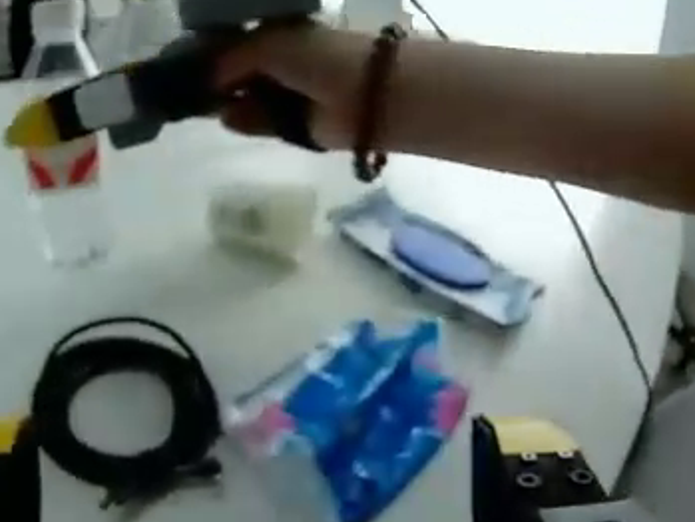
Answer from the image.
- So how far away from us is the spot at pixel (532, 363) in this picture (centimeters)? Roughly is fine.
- 32cm from the camera.
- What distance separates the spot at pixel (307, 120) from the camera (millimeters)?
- Approximately 197mm.
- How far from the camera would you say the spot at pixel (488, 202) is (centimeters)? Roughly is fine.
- Approximately 59cm.
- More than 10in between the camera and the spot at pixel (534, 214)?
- yep
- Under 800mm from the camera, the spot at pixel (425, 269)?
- yep
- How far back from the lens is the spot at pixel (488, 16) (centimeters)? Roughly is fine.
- 212cm or so.
